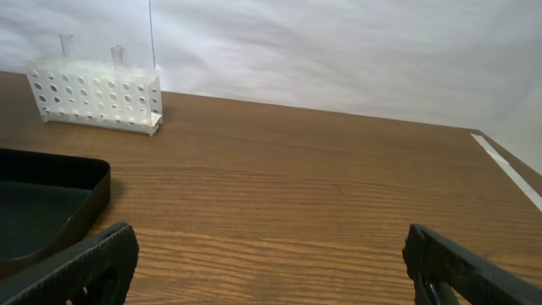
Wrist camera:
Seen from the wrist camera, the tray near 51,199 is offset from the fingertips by 0.25 meters left.
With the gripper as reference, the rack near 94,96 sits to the left.
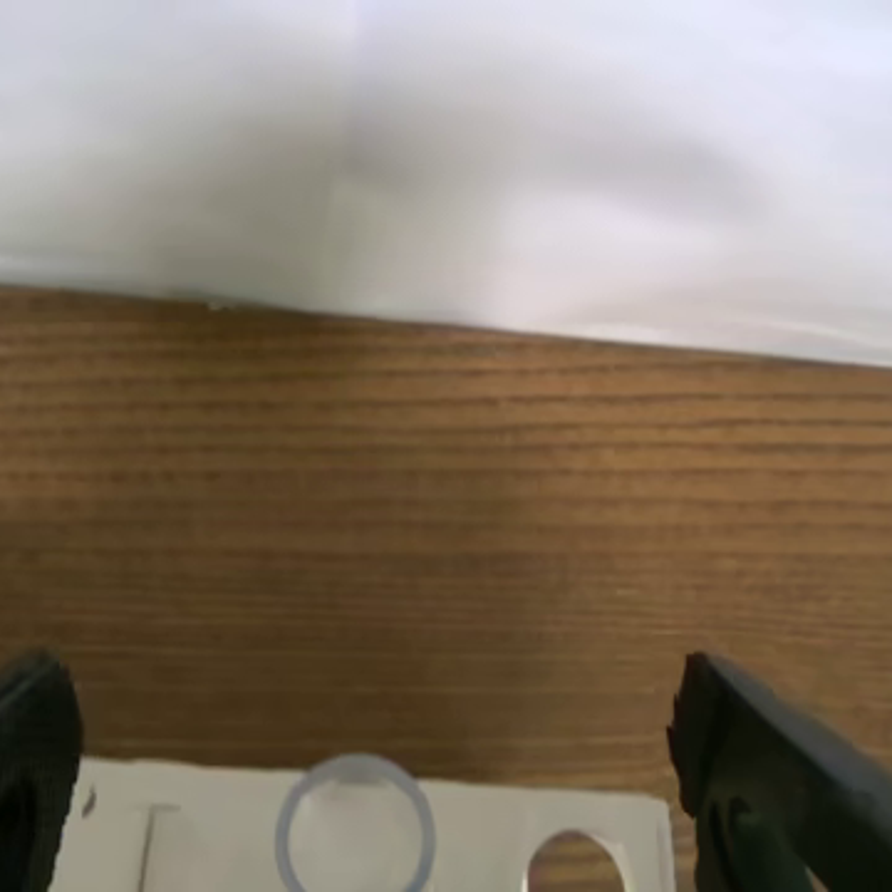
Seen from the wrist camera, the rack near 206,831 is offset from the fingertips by 0.04 meters left.
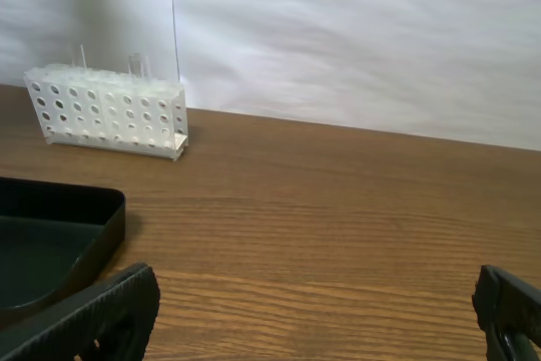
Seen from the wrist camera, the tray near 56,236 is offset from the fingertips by 0.25 meters left.
